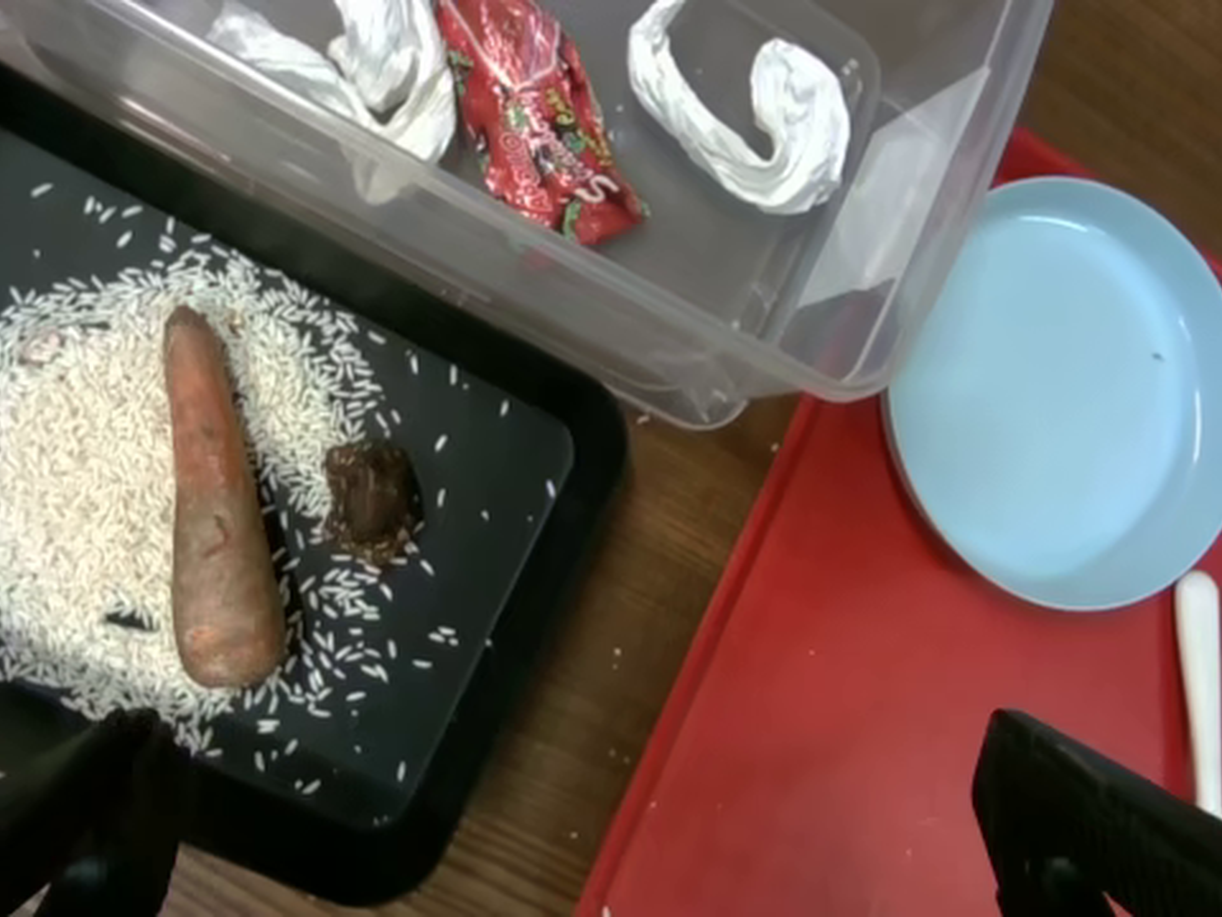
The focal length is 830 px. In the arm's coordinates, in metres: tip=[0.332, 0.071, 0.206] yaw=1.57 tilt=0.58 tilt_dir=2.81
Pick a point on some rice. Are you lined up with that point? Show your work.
Rice: pixel (47, 436)
Going straight down, the gripper lands at: (454, 605)
Offset right in the picture ≈ -0.138 m
Offset up in the picture ≈ 0.057 m
Picture right, in the arm's axes = (cos(yaw), sin(yaw)) = (cos(1.57), sin(1.57)) = (0.001, 1.000)
Picture up, in the arm's axes = (-sin(yaw), cos(yaw)) = (-1.000, 0.001)
Move = offset right · picture right + offset up · picture up = -0.138 · (0.001, 1.000) + 0.057 · (-1.000, 0.001) = (-0.057, -0.138) m
Goal = tip + move = (0.332, 0.071) + (-0.057, -0.138) = (0.275, -0.067) m
Distance to move = √((-0.057)² + (-0.138)²) = 0.149 m
Lined up (within 0.02 m)? 0.149 ≥ 0.02, so no
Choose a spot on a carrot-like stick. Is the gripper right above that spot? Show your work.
Carrot-like stick: pixel (222, 551)
Going straight down, the gripper lands at: (454, 605)
Offset right in the picture ≈ -0.075 m
Offset up in the picture ≈ 0.020 m
Picture right, in the arm's axes = (cos(yaw), sin(yaw)) = (cos(1.57), sin(1.57)) = (0.001, 1.000)
Picture up, in the arm's axes = (-sin(yaw), cos(yaw)) = (-1.000, 0.001)
Move = offset right · picture right + offset up · picture up = -0.075 · (0.001, 1.000) + 0.020 · (-1.000, 0.001) = (-0.020, -0.075) m
Goal = tip + move = (0.332, 0.071) + (-0.020, -0.075) = (0.312, -0.004) m
Distance to move = √((-0.020)² + (-0.075)²) = 0.078 m
Lined up (within 0.02 m)? 0.078 ≥ 0.02, so no
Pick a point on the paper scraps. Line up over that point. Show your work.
Paper scraps: pixel (800, 133)
Going straight down, the gripper lands at: (454, 605)
Offset right in the picture ≈ 0.124 m
Offset up in the picture ≈ 0.179 m
Picture right, in the arm's axes = (cos(yaw), sin(yaw)) = (cos(1.57), sin(1.57)) = (0.001, 1.000)
Picture up, in the arm's axes = (-sin(yaw), cos(yaw)) = (-1.000, 0.001)
Move = offset right · picture right + offset up · picture up = 0.124 · (0.001, 1.000) + 0.179 · (-1.000, 0.001) = (-0.179, 0.124) m
Goal = tip + move = (0.332, 0.071) + (-0.179, 0.124) = (0.153, 0.195) m
Distance to move = √((-0.179)² + 0.124²) = 0.218 m
Lined up to begin with (within 0.02 m)? 0.218 ≥ 0.02, so no
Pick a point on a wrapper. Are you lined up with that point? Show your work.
Wrapper: pixel (528, 115)
Going straight down, the gripper lands at: (454, 605)
Offset right in the picture ≈ 0.022 m
Offset up in the picture ≈ 0.180 m
Picture right, in the arm's axes = (cos(yaw), sin(yaw)) = (cos(1.57), sin(1.57)) = (0.001, 1.000)
Picture up, in the arm's axes = (-sin(yaw), cos(yaw)) = (-1.000, 0.001)
Move = offset right · picture right + offset up · picture up = 0.022 · (0.001, 1.000) + 0.180 · (-1.000, 0.001) = (-0.180, 0.022) m
Goal = tip + move = (0.332, 0.071) + (-0.180, 0.022) = (0.152, 0.093) m
Distance to move = √((-0.180)² + 0.022²) = 0.181 m
Lined up (within 0.02 m)? 0.181 ≥ 0.02, so no
